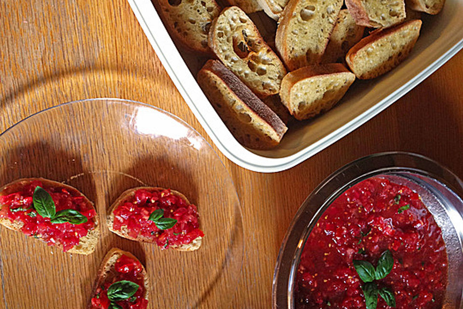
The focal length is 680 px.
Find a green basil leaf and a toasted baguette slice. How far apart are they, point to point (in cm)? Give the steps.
Green basil leaf: at (69, 217), depth ≈ 57.4 cm
Toasted baguette slice: at (140, 237), depth ≈ 59.6 cm
Offset across the image ≈ 6.0 cm
Depth offset = 59.6 - 57.4 = 2.2 cm
Distance = √(offset across the image² + depth offset²) = √(6.0² + 2.2²) = 6.4 cm
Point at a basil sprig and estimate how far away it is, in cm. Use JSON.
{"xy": [50, 209], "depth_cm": 56.7}
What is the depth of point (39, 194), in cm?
56.9
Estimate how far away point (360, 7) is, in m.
0.57
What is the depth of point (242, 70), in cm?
58.2
